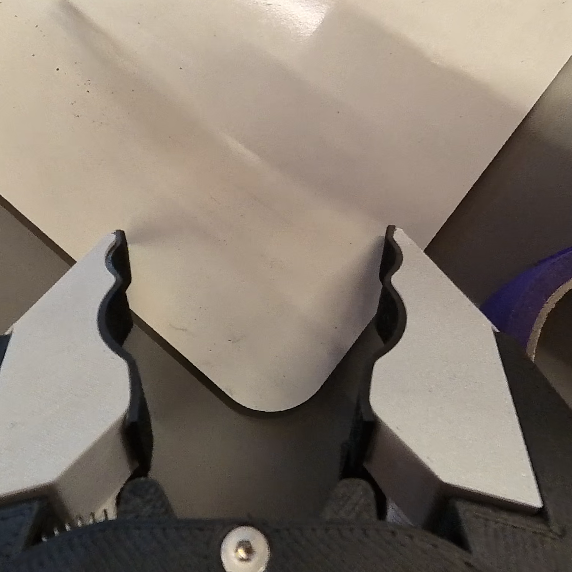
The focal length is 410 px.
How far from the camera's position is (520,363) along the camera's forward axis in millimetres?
85

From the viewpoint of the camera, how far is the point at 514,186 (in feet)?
0.539

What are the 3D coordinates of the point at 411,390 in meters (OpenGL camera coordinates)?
(0.023, -0.019, -0.078)

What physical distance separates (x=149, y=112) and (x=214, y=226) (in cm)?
5.8

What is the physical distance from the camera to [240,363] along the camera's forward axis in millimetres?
142

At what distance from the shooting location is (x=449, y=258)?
0.156m

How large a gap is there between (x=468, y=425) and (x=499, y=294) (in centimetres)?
8.5

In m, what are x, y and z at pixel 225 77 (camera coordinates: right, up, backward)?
(-0.026, 0.088, -0.167)

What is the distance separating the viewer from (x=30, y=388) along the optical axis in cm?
7.4

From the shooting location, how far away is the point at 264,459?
0.446ft

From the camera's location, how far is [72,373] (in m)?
0.078

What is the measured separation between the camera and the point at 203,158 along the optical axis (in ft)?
0.520

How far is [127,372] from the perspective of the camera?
7.8cm

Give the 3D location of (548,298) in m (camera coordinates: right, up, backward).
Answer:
(0.077, -0.003, -0.128)
